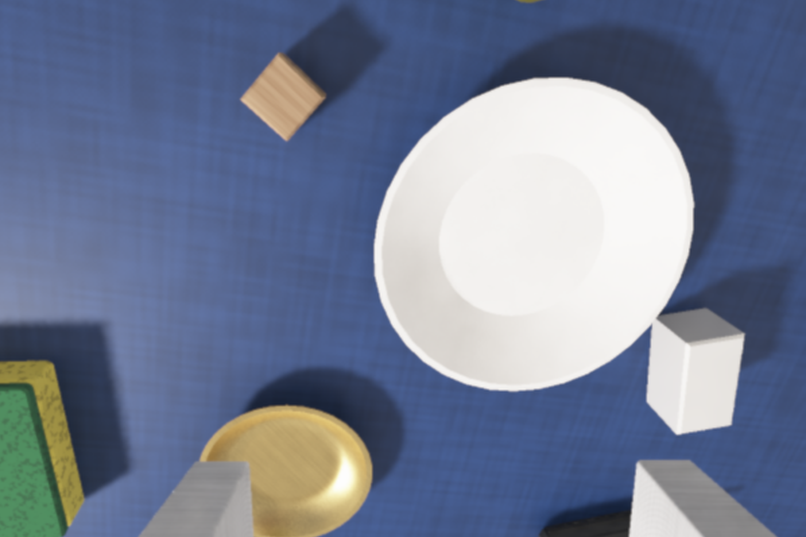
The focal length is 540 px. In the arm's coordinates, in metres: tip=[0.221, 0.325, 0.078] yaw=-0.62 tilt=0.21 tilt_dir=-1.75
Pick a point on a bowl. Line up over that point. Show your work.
Bowl: at (295, 470)
Where the gripper would land: (380, 252)
Error right in the image ≈ -0.046 m
Error up in the image ≈ -0.131 m
Image right, in the arm's axes = (cos(yaw), sin(yaw)) = (cos(-0.62), sin(-0.62)) = (0.814, -0.581)
Image up, in the arm's axes = (-sin(yaw), cos(yaw)) = (0.581, 0.814)
Move = error right × image right + error up × image up = -0.046 × (0.814, -0.581) + (-0.131) × (0.581, 0.814) = (-0.114, -0.080) m
New position = tip + move = (0.221, 0.325) + (-0.114, -0.080) = (0.107, 0.245) m
Distance to move = √((-0.114)² + (-0.080)²) = 0.139 m
Lined up before moving (within 0.02 m)? 0.139 ≥ 0.02, so no
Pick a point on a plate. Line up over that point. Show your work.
Plate: at (534, 234)
Where the gripper would land: (380, 252)
Error right in the image ≈ 0.075 m
Error up in the image ≈ 0.000 m
Image right, in the arm's axes = (cos(yaw), sin(yaw)) = (cos(-0.62), sin(-0.62)) = (0.814, -0.581)
Image up, in the arm's axes = (-sin(yaw), cos(yaw)) = (0.581, 0.814)
Move = error right × image right + error up × image up = 0.075 × (0.814, -0.581) + 0.000 × (0.581, 0.814) = (0.061, -0.044) m
New position = tip + move = (0.221, 0.325) + (0.061, -0.044) = (0.282, 0.281) m
Distance to move = √(0.061² + (-0.044)²) = 0.075 m
Lined up before moving (within 0.02 m)? 0.075 ≥ 0.02, so no
